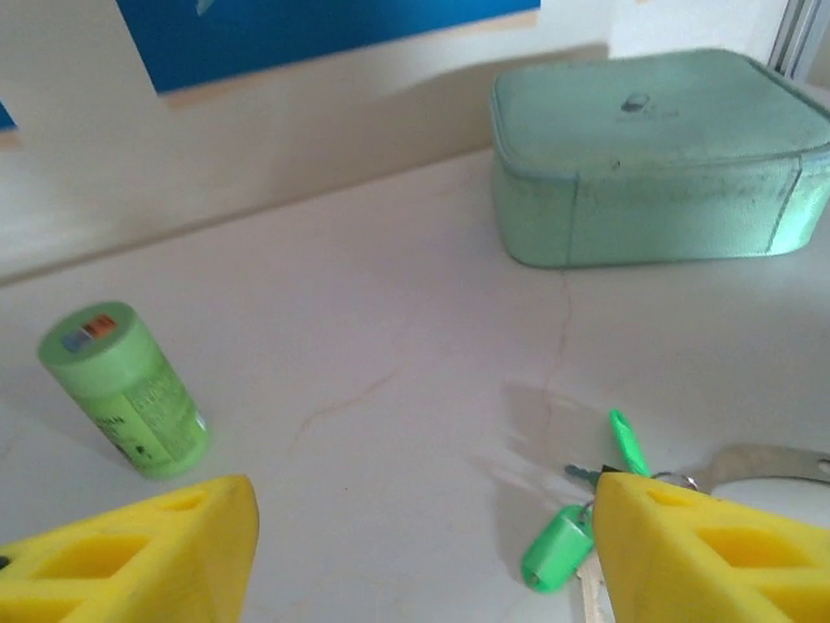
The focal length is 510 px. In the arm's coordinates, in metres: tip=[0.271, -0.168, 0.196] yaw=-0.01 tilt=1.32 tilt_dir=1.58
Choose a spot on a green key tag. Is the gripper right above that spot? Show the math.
Green key tag: at (558, 552)
Spot straight below the gripper: below the picture
Error right in the picture ≈ 0.052 m
Error up in the picture ≈ 0.065 m
Picture right, in the arm's axes = (cos(yaw), sin(yaw)) = (cos(-0.01), sin(-0.01)) = (1.000, -0.010)
Picture up, in the arm's axes = (-sin(yaw), cos(yaw)) = (0.010, 1.000)
Move = error right × picture right + error up × picture up = 0.052 × (1.000, -0.010) + 0.065 × (0.010, 1.000) = (0.053, 0.064) m
Target = tip + move = (0.271, -0.168) + (0.053, 0.064) = (0.324, -0.104) m
Distance to move = √(0.053² + 0.064²) = 0.083 m
Lined up (within 0.02 m)? 0.083 ≥ 0.02, so no
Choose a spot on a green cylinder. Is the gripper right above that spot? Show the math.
Green cylinder: at (101, 353)
Spot straight below the gripper: below the picture
Error right in the picture ≈ -0.165 m
Error up in the picture ≈ 0.127 m
Picture right, in the arm's axes = (cos(yaw), sin(yaw)) = (cos(-0.01), sin(-0.01)) = (1.000, -0.010)
Picture up, in the arm's axes = (-sin(yaw), cos(yaw)) = (0.010, 1.000)
Move = error right × picture right + error up × picture up = -0.165 × (1.000, -0.010) + 0.127 × (0.010, 1.000) = (-0.164, 0.129) m
Target = tip + move = (0.271, -0.168) + (-0.164, 0.129) = (0.107, -0.039) m
Distance to move = √((-0.164)² + 0.129²) = 0.209 m
Lined up (within 0.02 m)? 0.209 ≥ 0.02, so no
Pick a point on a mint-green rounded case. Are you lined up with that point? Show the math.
Mint-green rounded case: at (676, 156)
Spot straight below the gripper: below the picture
Error right in the picture ≈ 0.180 m
Error up in the picture ≈ 0.307 m
Picture right, in the arm's axes = (cos(yaw), sin(yaw)) = (cos(-0.01), sin(-0.01)) = (1.000, -0.010)
Picture up, in the arm's axes = (-sin(yaw), cos(yaw)) = (0.010, 1.000)
Move = error right × picture right + error up × picture up = 0.180 × (1.000, -0.010) + 0.307 × (0.010, 1.000) = (0.183, 0.305) m
Target = tip + move = (0.271, -0.168) + (0.183, 0.305) = (0.454, 0.137) m
Distance to move = √(0.183² + 0.305²) = 0.356 m
Lined up (within 0.02 m)? 0.356 ≥ 0.02, so no
